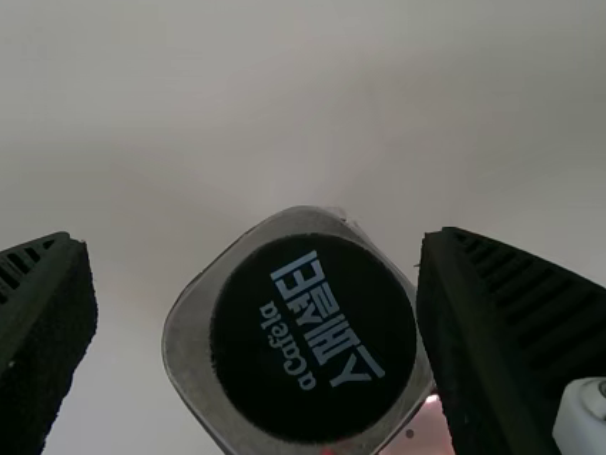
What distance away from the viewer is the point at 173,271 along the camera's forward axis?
272 mm

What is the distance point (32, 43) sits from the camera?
0.295m

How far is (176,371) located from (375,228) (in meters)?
0.162

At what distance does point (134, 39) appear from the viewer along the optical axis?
298 millimetres

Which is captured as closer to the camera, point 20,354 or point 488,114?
point 20,354

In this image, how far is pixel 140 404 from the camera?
10.15 inches

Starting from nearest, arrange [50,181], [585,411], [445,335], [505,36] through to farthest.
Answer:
[585,411] → [445,335] → [50,181] → [505,36]

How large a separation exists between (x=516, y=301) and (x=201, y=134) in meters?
0.220

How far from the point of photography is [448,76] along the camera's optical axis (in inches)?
11.80

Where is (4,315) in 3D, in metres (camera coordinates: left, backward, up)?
(0.049, -0.091, -0.015)

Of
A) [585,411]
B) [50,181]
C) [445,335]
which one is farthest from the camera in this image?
[50,181]

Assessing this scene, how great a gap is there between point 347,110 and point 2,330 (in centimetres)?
23.1

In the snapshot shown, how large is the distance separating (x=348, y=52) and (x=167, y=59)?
0.099 m

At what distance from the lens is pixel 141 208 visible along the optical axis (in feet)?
0.912

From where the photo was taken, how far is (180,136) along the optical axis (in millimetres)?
287

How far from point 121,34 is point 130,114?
4.9 centimetres

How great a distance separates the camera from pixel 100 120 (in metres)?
0.287

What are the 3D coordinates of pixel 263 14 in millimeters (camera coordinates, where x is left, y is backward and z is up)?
(22, -304, 119)

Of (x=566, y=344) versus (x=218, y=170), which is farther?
(x=218, y=170)

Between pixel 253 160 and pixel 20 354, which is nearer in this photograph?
pixel 20 354

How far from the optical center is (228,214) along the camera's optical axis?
0.916 ft

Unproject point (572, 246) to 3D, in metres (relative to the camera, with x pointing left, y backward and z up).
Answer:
(-0.136, -0.282, -0.009)

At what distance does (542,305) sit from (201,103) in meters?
0.232
